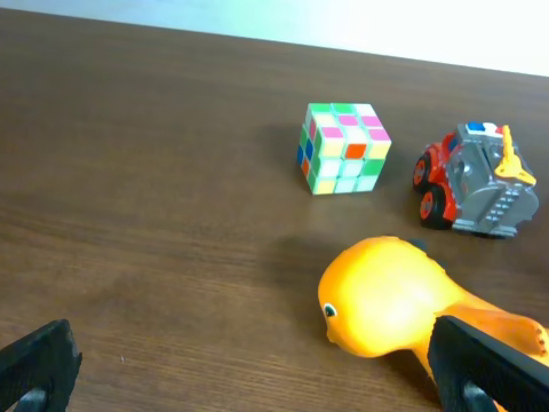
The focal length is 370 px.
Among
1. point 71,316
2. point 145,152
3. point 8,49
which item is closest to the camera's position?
point 71,316

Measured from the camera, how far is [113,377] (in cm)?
20.1

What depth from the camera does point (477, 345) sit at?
0.257 ft

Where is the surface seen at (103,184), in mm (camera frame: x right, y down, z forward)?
(-145, -18, 307)

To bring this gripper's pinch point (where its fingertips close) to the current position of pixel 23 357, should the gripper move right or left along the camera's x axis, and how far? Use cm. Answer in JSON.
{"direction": "left", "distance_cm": 4.5}

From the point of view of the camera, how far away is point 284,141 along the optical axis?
0.376 metres

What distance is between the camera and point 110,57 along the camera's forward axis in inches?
18.69

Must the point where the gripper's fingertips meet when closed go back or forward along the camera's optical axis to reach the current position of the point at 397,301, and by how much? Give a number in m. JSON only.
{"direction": "forward", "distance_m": 0.098}

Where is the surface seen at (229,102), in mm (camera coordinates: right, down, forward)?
(-52, -117, 419)

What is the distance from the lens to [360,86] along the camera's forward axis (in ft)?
1.566

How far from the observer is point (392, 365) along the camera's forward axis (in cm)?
22.3

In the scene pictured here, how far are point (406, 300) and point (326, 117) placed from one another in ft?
0.554

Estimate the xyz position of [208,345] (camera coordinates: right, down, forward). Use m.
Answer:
(-0.040, 0.083, 0.220)

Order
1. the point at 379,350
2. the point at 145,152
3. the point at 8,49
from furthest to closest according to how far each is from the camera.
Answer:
the point at 8,49 > the point at 145,152 > the point at 379,350

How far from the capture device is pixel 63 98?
394 millimetres

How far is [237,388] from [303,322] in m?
0.058

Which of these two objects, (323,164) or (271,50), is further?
(271,50)

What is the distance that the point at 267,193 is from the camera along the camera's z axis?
318 mm

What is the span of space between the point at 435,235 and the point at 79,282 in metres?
0.268

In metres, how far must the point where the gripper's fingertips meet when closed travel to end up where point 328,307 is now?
0.115

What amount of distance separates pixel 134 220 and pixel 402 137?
28.3 centimetres

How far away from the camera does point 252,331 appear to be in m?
0.230

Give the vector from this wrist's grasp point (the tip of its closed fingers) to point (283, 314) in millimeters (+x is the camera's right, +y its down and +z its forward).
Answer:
(11, 36, 145)

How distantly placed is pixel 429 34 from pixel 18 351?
0.599 metres

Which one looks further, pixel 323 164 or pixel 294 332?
pixel 323 164

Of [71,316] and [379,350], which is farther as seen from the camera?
[71,316]

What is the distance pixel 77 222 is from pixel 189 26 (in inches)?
15.92
